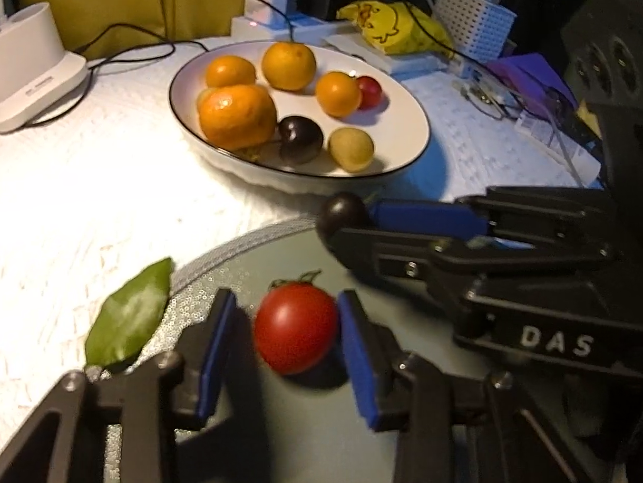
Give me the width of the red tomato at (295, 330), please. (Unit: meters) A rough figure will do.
0.03
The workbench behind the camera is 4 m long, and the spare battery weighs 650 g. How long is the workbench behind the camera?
The workbench behind the camera is 4 m long.
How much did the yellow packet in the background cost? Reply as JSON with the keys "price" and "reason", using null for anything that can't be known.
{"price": null, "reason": "The photo does not show what the packet cost."}
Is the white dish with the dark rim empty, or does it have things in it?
It has things in it
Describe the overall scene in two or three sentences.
A black gripper with blue pads is positioned around a piece of round red produce on a grey surface, with a green leaf lying nearby. Behind it, a white dish with a dark rim sits on a white-covered table. Cables, a yellow packet and other clutter fill the background.
